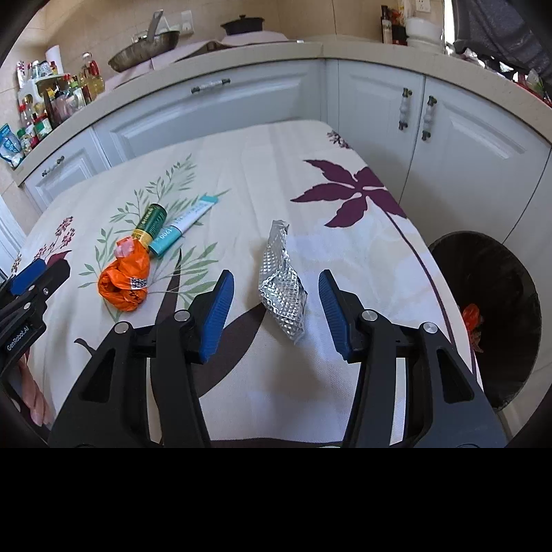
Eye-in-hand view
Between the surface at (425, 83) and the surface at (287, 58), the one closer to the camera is the surface at (425, 83).
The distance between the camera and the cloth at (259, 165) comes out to 25.9cm.
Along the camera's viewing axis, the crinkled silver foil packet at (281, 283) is 12.9cm out.
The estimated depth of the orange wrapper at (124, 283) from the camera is 12.0cm.
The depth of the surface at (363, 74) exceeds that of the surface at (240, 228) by 29.6cm.
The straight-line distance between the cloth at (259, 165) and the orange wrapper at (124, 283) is 20.0cm.
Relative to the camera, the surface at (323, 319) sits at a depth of 12.2cm.
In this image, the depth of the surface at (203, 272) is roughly 15.7cm.
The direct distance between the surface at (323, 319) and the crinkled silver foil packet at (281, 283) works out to 3.6cm.
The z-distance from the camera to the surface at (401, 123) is 43.4cm.
